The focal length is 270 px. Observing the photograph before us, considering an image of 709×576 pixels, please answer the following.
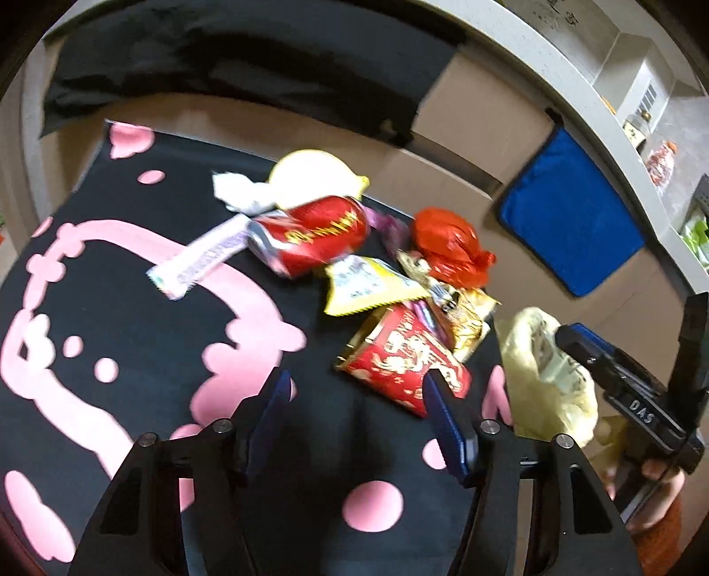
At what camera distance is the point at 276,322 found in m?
0.21

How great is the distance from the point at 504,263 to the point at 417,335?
0.34 metres

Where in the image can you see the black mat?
(111, 310)

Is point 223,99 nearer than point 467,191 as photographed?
Yes

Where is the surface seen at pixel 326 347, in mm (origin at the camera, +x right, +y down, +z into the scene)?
(-23, 38, 215)

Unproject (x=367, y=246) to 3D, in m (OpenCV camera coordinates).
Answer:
(0.013, -0.060, 0.306)

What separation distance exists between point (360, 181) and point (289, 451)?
299 millimetres

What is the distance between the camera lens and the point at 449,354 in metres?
0.18

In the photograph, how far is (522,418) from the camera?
0.26m

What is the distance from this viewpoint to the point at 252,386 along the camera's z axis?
0.17m

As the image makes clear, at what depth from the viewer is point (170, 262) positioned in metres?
0.20

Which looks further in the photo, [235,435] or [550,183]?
[550,183]

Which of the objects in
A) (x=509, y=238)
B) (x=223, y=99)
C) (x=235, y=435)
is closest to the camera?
(x=235, y=435)

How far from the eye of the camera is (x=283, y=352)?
19.8 cm

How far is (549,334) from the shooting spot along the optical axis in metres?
0.38

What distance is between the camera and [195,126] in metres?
0.27

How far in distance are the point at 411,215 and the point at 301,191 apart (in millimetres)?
162

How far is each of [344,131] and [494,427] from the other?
1.099 feet
